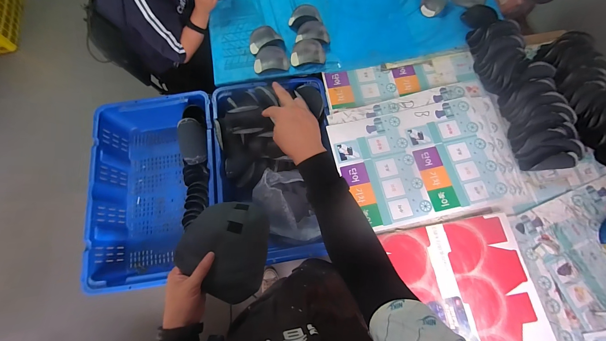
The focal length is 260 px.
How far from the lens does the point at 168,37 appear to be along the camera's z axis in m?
1.067

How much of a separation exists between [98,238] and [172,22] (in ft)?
2.906

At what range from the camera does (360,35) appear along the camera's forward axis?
1.083 metres

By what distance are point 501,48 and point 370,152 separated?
597 mm

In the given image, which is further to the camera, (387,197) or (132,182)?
(132,182)

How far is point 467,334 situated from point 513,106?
0.775m

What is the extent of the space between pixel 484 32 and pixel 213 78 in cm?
106.9

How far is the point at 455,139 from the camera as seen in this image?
3.048 feet

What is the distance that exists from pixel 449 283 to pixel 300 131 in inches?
28.42

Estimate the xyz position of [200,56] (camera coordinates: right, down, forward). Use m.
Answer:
(-0.491, -0.544, 1.231)

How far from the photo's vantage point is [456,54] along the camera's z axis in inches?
41.68

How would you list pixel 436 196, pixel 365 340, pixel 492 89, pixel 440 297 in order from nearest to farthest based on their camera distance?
pixel 365 340 → pixel 440 297 → pixel 436 196 → pixel 492 89

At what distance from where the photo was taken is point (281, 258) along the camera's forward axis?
84.0 centimetres

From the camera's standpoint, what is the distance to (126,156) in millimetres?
1101

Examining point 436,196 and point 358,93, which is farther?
point 358,93

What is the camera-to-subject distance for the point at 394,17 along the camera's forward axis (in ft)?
3.641

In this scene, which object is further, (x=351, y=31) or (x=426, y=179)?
(x=351, y=31)

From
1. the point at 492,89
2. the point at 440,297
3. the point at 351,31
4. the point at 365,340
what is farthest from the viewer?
the point at 351,31

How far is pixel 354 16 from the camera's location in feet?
3.669

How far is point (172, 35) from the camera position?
1072 millimetres

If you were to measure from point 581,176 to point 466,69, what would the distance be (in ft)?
1.843

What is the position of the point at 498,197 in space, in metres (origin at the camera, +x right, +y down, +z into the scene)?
(0.664, 0.092, 0.877)

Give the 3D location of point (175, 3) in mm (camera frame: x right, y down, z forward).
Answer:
(-532, -697, 1076)
